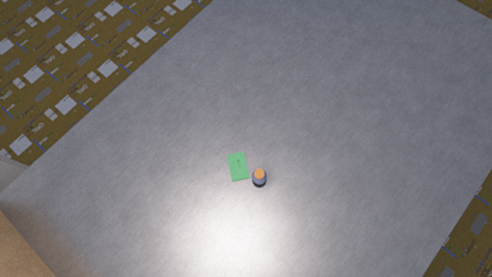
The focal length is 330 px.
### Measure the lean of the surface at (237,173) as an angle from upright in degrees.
90°.

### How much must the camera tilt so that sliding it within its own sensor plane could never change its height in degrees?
21°.

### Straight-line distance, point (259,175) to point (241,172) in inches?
4.5 inches.

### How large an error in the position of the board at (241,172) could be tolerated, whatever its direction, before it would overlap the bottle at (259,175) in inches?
0.4 inches.

